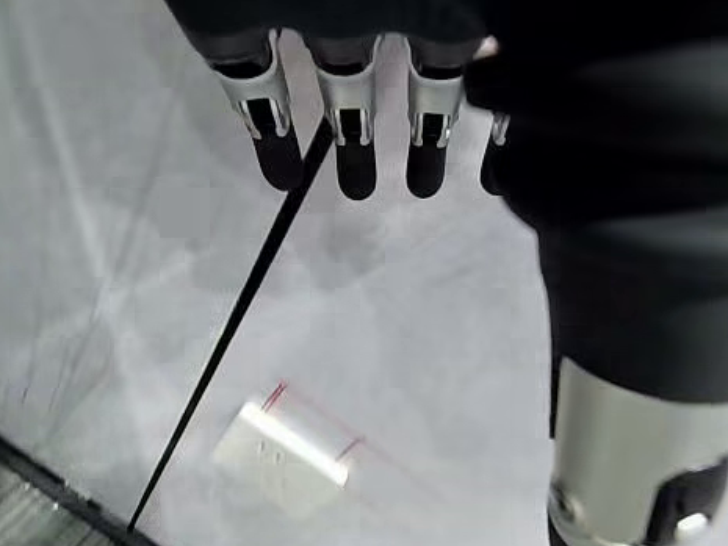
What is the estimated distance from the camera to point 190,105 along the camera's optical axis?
8.10 inches

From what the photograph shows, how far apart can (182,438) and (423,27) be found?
0.37 metres

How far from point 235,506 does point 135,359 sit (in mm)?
155

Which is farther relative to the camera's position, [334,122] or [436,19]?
[334,122]

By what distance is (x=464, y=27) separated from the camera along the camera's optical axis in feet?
0.21

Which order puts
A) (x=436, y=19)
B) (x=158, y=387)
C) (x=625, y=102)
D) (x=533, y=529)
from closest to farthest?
(x=625, y=102)
(x=436, y=19)
(x=533, y=529)
(x=158, y=387)

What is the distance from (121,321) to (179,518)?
0.817ft

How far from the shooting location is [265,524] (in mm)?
400

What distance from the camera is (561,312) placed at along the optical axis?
0.06 meters

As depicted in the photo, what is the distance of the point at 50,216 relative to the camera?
0.29 m

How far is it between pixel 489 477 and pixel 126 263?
0.23m

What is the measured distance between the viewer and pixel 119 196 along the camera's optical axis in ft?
0.83

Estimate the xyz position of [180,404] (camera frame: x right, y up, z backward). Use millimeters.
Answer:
(-122, -89, -344)

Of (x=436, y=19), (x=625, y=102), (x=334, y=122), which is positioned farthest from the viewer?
(x=334, y=122)

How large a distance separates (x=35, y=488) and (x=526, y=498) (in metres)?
0.55

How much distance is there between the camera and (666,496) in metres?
0.06

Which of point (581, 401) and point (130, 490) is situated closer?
point (581, 401)

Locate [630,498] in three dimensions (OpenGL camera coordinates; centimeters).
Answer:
(3.7, -3.2, -6.4)

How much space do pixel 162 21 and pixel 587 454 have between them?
20.0 cm

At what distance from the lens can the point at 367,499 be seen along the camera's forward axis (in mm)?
315

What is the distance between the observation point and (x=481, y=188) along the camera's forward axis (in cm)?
16.8

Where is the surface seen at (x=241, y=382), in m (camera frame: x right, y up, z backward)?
(-0.071, -0.066, -0.299)
